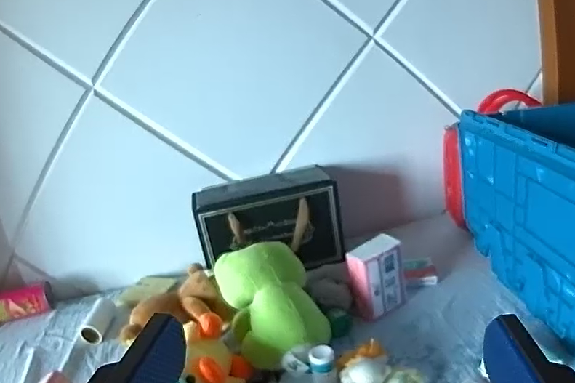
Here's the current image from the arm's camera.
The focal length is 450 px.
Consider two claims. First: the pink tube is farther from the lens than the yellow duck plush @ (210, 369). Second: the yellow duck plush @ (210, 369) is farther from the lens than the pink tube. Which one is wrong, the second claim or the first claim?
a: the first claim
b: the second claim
b: the second claim
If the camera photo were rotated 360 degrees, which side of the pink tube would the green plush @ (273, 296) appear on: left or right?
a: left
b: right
b: right
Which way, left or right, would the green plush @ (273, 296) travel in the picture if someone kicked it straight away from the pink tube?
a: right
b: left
a: right
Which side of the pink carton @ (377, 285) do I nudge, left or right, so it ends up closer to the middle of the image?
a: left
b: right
b: right
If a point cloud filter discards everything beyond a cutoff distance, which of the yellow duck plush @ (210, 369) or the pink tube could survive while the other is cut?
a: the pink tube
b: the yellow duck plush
b: the yellow duck plush
